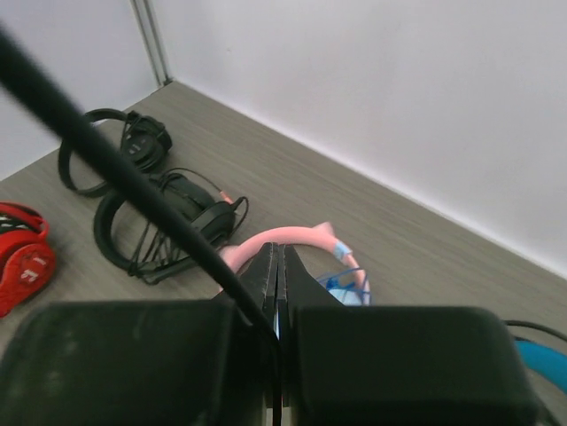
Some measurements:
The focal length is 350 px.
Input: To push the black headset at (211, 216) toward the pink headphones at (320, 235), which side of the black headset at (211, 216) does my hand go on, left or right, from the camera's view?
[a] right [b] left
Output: [b] left
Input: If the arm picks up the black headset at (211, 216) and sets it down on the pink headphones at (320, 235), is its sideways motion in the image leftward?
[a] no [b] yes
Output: [a] no
